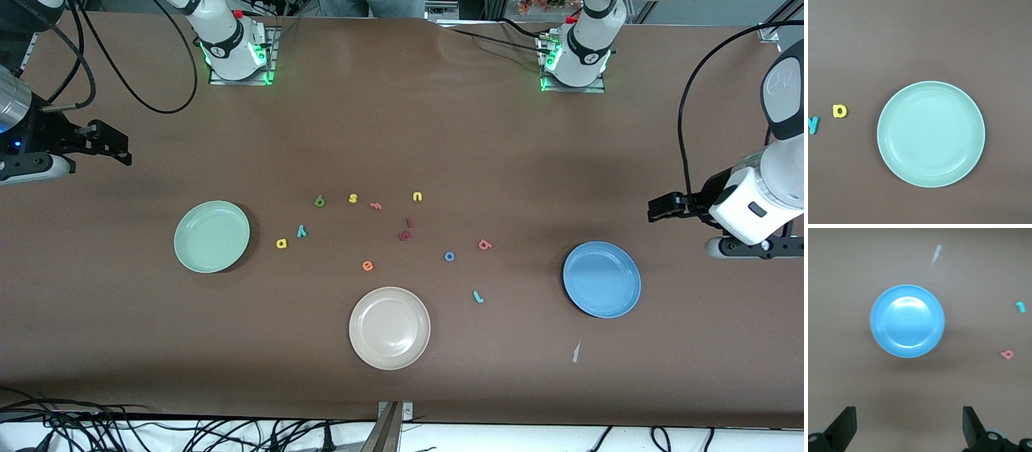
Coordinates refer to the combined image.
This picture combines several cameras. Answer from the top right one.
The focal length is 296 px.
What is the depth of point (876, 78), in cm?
55.2
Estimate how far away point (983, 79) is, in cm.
54.9
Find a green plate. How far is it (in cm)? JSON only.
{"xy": [931, 134], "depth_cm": 56.1}
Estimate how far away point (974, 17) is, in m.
0.530
